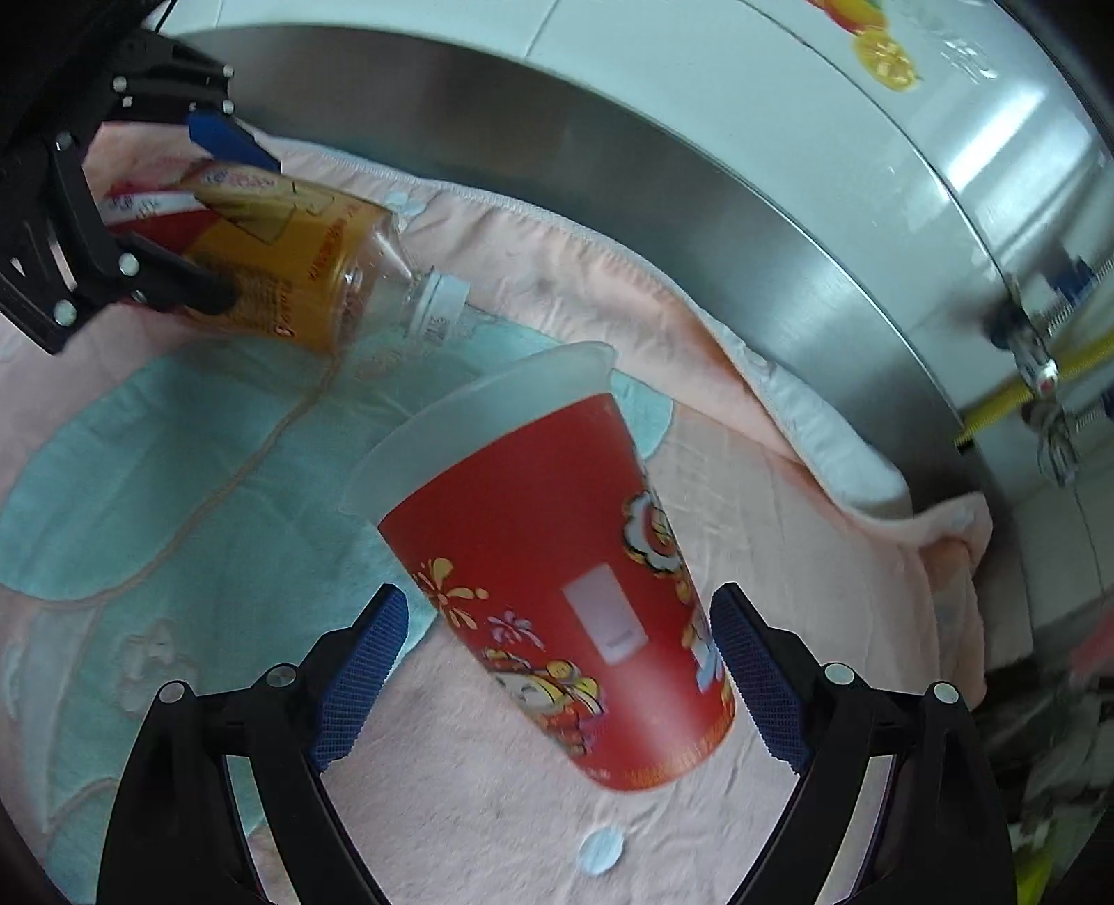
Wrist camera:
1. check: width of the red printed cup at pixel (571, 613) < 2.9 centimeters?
No.
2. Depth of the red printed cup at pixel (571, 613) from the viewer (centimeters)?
Somewhere near 8.7 centimeters.
